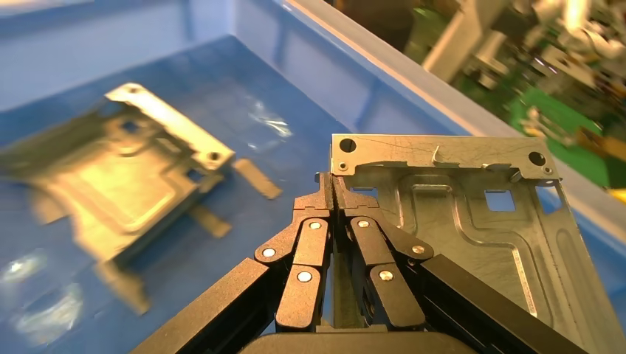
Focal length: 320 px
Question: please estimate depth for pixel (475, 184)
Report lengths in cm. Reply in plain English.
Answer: Pixel (475, 184) lies at roughly 17.0 cm from the camera.

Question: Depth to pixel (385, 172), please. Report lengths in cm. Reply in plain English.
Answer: Pixel (385, 172) has a depth from the camera of 17.0 cm.

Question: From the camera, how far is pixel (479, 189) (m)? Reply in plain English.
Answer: From the lens, pixel (479, 189) is about 0.169 m away.

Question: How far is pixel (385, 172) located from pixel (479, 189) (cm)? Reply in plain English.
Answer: The distance of pixel (385, 172) from pixel (479, 189) is about 5.0 cm.

